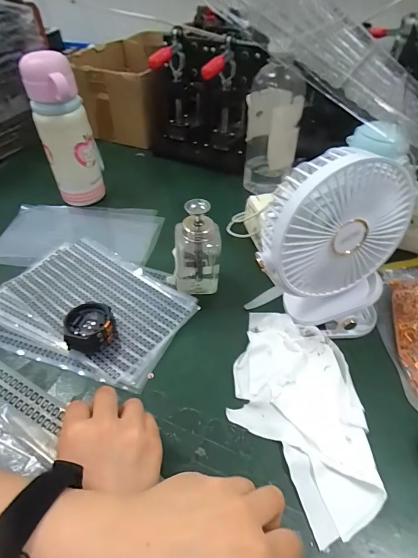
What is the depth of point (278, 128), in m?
0.533
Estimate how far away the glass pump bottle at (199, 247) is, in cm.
41.0
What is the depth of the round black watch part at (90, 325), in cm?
37.4
